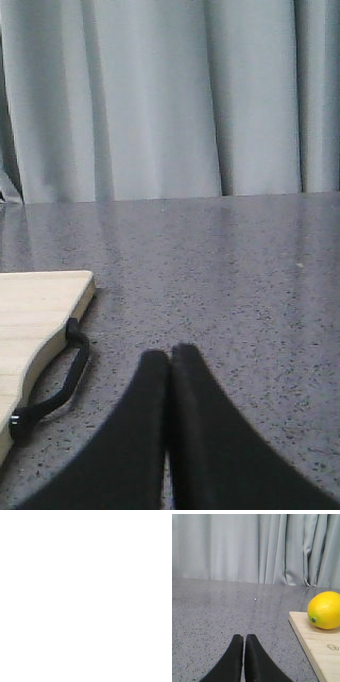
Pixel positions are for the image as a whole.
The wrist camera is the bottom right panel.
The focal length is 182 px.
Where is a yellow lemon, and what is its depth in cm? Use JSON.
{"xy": [328, 610], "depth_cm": 31.7}
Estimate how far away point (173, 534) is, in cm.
68.5
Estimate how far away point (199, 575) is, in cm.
73.8
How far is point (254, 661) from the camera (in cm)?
8.1
